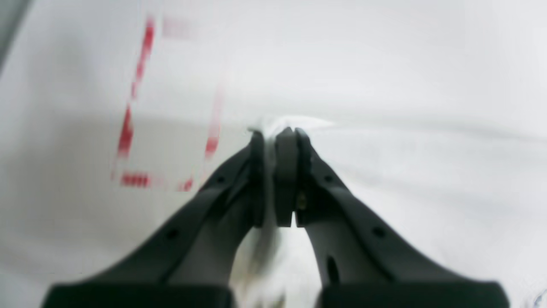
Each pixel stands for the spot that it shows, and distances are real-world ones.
The point at (46, 77) and the point at (108, 101) sit about 6.8 cm from each other.
The distance between the lens and the point at (46, 77) is 21.5 cm.
Going straight from the point at (192, 40) to the point at (335, 227) covers 23.9 cm.
In camera coordinates, the point at (473, 75) has a depth of 24.1 cm.
